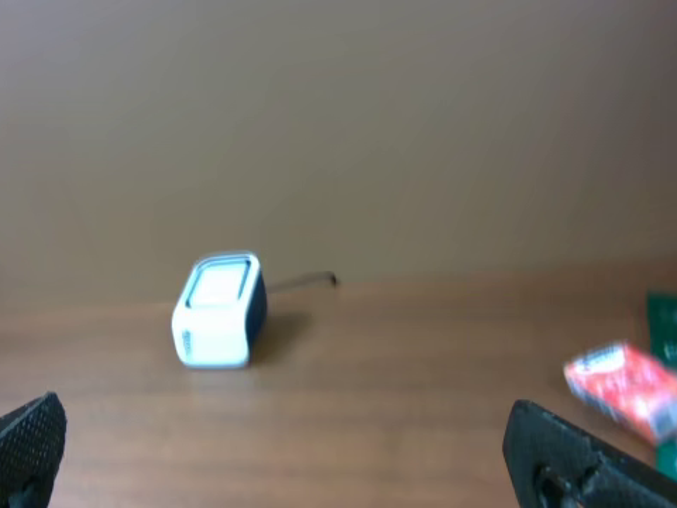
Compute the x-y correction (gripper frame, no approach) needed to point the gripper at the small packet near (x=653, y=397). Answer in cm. Right by 24.9 cm, down by 14.6 cm.
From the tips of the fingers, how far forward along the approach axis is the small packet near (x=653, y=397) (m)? Approximately 0.169 m.
